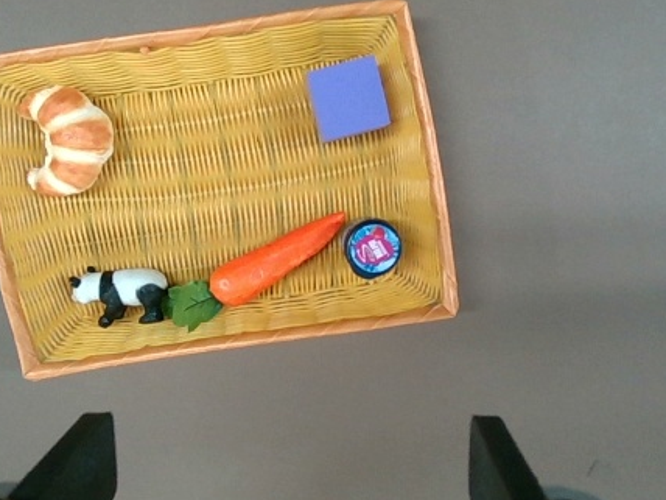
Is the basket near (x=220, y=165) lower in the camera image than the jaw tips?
No.

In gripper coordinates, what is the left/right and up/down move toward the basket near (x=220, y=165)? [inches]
Move the gripper 3.8 in left and 3.2 in up.

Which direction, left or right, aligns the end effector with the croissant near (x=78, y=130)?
That's left.

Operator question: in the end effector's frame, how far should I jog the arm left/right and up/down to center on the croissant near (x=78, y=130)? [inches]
You'd move 8.3 in left and 4.4 in up.

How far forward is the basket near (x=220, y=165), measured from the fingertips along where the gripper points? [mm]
Approximately 426 mm.

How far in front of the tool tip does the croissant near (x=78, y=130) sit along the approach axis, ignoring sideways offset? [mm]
Around 375 mm forward.

